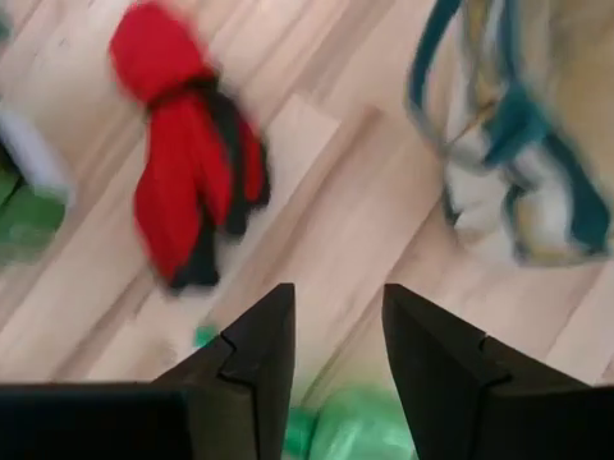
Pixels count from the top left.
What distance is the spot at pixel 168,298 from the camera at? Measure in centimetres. 29.6 centimetres, roughly.
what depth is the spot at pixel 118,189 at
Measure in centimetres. The spot at pixel 118,189 sits about 29.3 centimetres away.
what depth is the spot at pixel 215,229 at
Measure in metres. 0.251 metres.
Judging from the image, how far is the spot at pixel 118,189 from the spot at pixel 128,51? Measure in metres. They're about 0.093 metres apart.
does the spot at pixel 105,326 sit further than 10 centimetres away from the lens Yes.
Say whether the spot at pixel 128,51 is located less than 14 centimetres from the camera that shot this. No.
